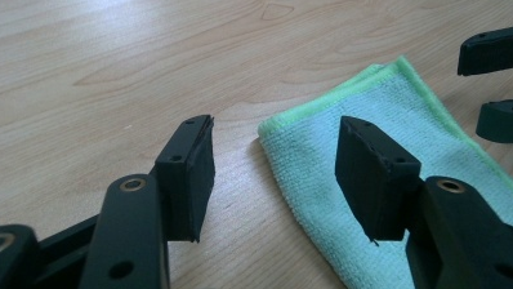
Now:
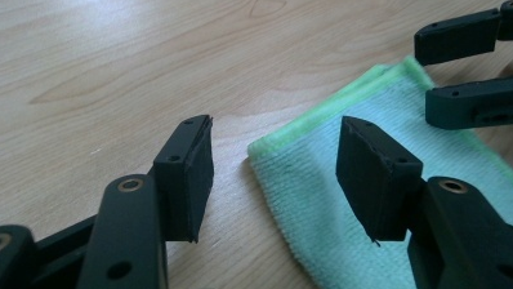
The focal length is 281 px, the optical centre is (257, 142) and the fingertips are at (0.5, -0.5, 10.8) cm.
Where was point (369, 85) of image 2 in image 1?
[365, 81]
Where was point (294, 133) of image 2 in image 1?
[298, 115]
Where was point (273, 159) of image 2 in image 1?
[280, 135]
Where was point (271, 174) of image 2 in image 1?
[278, 148]
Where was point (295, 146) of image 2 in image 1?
[299, 125]
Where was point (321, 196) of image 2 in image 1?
[321, 169]
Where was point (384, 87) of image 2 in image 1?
[379, 83]
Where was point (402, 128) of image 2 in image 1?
[394, 118]
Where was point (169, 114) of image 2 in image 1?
[190, 99]
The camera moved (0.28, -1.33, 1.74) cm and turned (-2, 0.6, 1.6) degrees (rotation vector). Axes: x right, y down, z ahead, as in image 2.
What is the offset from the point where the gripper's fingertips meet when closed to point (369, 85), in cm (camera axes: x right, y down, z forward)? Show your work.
Same point in image 1: (365, 81)
Lens distortion: small
Without the rotation = (365, 81) rotated by (2, -0.6, -1.6) degrees = (361, 68)
Disparity in y = 68 - 85 = -17 px
Pixels from centre = 68 - 142 = -74 px
Depth = (focal length · move down - pixels from centre · move ahead) / disparity = (281 · (-1.33) - (-74) · 1.74) / (-17) = (-373.73 - (-128.76)) / (-17) = -244.97 / (-17) = 14.4 cm
Right of the camera = (x - centre x) · depth / focal length = (369 - 257) · 14.4 / 281 = 5.7 cm
Down from the camera = (y - centre y) · depth / focal length = (85 - 142) · 14.4 / 281 = -2.9 cm
Offset = (right, down, depth) - fingertips = (5.7, -2.9, 14.4) - (0.5, -0.5, 10.8) = (5.2, -2.4, 3.6) cm
Would the fingertips close on that exact spot? no
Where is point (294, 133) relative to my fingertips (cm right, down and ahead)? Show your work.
Same point in image 1: (298, 115)
Lens distortion: small
Without the rotation = (298, 115) rotated by (2, -0.6, -1.6) degrees = (294, 104)
Disparity in y = 104 - 133 = -29 px
Pixels from centre = 104 - 142 = -38 px
Depth = (focal length · move down - pixels from centre · move ahead) / disparity = (281 · (-1.33) - (-38) · 1.74) / (-29) = (-373.73 - (-66.12)) / (-29) = -307.61 / (-29) = 10.6 cm
Right of the camera = (x - centre x) · depth / focal length = (294 - 257) · 10.6 / 281 = 1.4 cm
Down from the camera = (y - centre y) · depth / focal length = (133 - 142) · 10.6 / 281 = -0.3 cm
Offset = (right, down, depth) - fingertips = (1.4, -0.3, 10.6) - (0.5, -0.5, 10.8) = (0.9, 0.2, -0.2) cm
Would the fingertips close on that exact spot? yes
